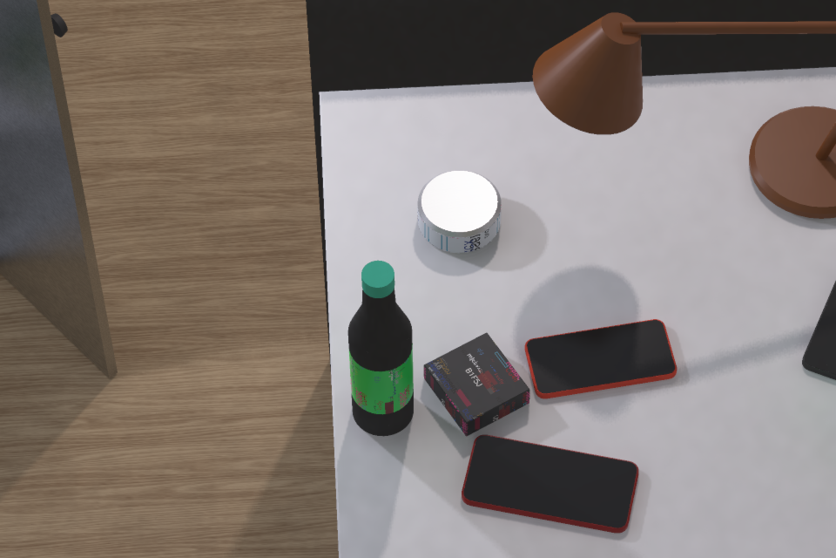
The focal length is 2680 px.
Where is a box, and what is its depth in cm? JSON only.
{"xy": [476, 384], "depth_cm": 259.7}
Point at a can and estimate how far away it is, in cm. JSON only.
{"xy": [459, 211], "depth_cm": 270.4}
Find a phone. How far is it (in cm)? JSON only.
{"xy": [550, 483], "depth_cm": 255.3}
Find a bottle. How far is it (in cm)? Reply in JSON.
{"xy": [380, 356], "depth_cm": 248.0}
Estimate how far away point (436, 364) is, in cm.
261.0
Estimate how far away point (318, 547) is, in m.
3.338
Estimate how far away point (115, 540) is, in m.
3.347
